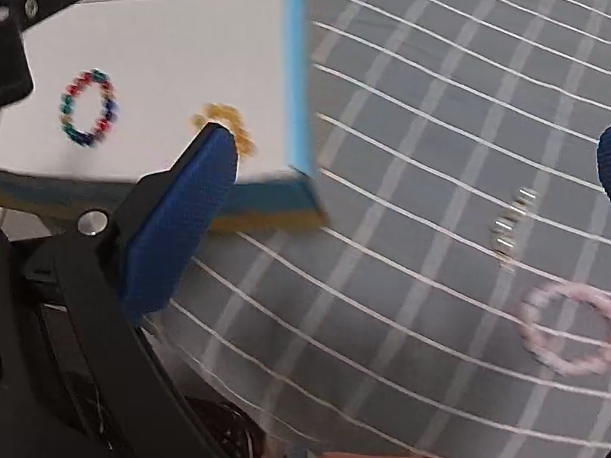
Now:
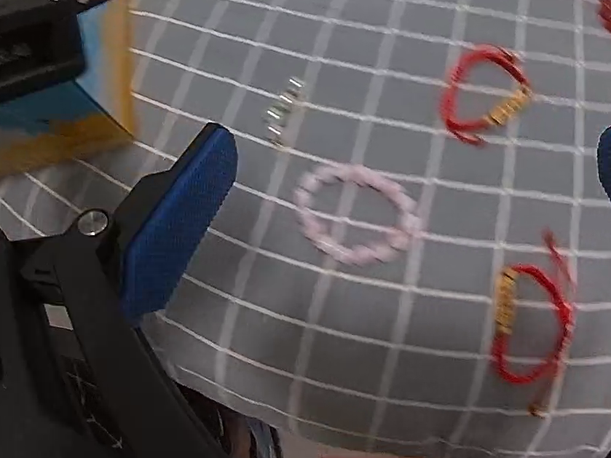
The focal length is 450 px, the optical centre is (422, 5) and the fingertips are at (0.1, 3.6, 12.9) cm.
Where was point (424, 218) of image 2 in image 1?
out of view
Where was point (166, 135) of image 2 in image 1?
[370, 228]
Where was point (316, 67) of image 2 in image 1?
[546, 177]
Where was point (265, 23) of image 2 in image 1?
[491, 118]
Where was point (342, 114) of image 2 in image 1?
[570, 231]
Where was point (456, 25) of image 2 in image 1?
out of view
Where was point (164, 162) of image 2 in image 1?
[367, 258]
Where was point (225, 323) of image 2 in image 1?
[429, 429]
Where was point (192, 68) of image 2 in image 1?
[404, 156]
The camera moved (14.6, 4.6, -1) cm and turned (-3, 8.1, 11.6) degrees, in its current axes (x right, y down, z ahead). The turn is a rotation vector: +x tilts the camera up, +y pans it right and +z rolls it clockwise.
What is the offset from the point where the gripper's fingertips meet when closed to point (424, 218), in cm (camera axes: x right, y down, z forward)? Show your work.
In image 1: out of view, so can't triangulate
Depth by eye ≈ 25.6 cm
Right of the camera ≈ 0.1 cm
Down from the camera ≈ 13.2 cm
Offset = (right, down, depth) - fingertips = (0.1, 13.2, 25.6) - (0.1, 3.6, 12.9) = (0.0, 9.6, 12.7) cm
Would closing now pinch that exact spot? no
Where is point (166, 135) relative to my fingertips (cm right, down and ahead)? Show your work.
In image 1: (370, 228)
Lens distortion: too large to triangulate
Depth by eye ≈ 28.3 cm
Right of the camera ≈ -19.0 cm
Down from the camera ≈ 9.6 cm
Offset = (right, down, depth) - fingertips = (-19.0, 9.6, 28.3) - (0.1, 3.6, 12.9) = (-19.1, 6.0, 15.4) cm
Would closing now pinch that exact spot? no
